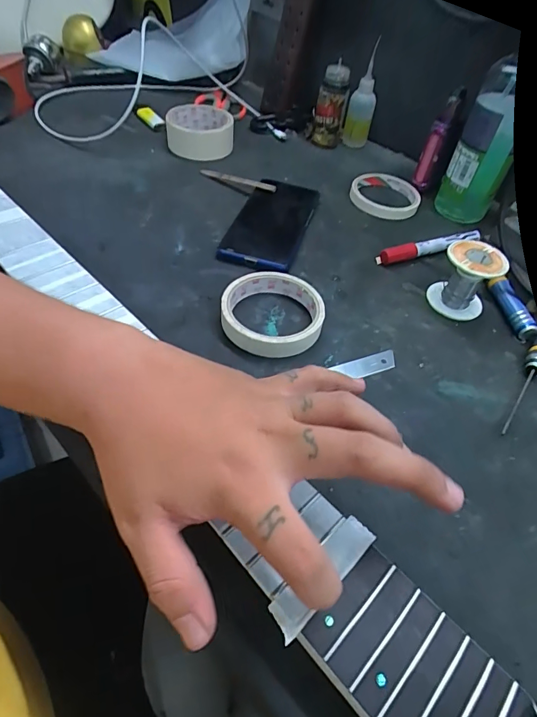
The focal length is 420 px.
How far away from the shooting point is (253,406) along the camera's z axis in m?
0.22

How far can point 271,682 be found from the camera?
22.2 cm

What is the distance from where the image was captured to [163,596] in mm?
191

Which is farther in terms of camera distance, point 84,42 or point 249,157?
point 84,42

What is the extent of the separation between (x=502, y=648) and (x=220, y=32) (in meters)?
0.82

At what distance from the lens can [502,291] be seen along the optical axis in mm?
418

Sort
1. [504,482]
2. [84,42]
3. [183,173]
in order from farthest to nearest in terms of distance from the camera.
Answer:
1. [84,42]
2. [183,173]
3. [504,482]

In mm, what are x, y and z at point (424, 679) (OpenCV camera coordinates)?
(74, 152, 198)

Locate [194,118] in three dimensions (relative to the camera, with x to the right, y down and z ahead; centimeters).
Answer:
(-10.9, -35.1, 61.5)

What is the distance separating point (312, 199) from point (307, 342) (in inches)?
9.46

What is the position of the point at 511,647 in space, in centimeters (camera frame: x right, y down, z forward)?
(13.6, 16.2, 23.6)

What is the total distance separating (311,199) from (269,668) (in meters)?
0.47

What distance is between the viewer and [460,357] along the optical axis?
37.7 centimetres

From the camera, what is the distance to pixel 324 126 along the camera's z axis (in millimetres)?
620

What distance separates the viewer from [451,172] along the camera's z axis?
19.93 inches

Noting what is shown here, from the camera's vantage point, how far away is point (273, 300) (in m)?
0.40

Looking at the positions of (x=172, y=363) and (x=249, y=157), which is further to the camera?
(x=249, y=157)

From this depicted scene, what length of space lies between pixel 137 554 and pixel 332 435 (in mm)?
108

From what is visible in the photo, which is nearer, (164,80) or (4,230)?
(4,230)

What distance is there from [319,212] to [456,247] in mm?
180

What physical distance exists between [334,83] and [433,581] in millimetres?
612

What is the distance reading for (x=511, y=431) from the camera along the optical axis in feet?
1.07

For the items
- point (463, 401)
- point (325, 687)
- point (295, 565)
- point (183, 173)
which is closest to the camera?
point (295, 565)
